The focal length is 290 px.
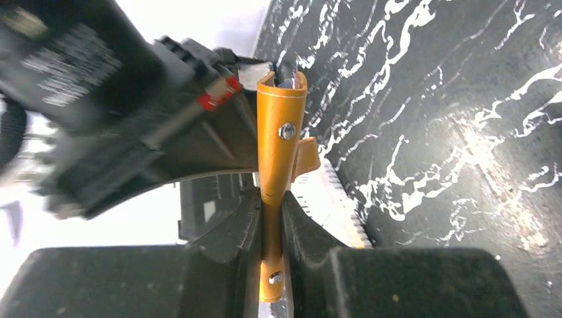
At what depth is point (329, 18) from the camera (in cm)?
42.2

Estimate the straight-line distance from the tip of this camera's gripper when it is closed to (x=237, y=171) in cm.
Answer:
5.0

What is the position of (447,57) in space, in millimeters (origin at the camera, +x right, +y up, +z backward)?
(152, 92, -251)

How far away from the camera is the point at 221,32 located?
782 mm

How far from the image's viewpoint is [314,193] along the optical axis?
1.474ft

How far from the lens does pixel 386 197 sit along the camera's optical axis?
32.5cm

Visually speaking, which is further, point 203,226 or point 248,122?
point 203,226

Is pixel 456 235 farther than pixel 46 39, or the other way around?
pixel 456 235

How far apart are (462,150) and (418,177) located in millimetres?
53

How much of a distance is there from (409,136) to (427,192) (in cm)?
5.9

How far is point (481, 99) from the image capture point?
0.225 metres

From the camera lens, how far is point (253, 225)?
0.309ft

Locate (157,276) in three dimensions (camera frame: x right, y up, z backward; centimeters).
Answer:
(-1.3, -1.3, -3.1)

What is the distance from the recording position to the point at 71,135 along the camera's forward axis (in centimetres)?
12.4

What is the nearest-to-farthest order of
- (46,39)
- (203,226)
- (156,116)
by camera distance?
(46,39) → (156,116) → (203,226)

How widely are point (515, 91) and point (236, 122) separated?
20.0cm

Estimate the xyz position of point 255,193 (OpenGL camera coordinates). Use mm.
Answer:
(-9, -14, -132)

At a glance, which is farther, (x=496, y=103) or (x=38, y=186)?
(x=496, y=103)

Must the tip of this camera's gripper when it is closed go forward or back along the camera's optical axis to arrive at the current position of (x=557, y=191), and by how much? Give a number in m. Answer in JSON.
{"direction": "forward", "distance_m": 0.033}

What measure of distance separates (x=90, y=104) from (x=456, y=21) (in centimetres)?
28.0

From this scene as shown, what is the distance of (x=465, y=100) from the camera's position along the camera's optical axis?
0.776ft

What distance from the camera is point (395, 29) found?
306 mm

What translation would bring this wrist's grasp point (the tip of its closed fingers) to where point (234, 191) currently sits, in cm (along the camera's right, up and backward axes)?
(-6.9, -3.5, -35.2)

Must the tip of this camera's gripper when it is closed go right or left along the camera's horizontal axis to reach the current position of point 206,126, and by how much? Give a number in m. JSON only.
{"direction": "left", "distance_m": 0.037}

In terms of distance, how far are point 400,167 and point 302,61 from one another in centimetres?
28.7

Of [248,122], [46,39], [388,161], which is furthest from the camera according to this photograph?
[388,161]

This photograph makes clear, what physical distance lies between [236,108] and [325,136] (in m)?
0.293
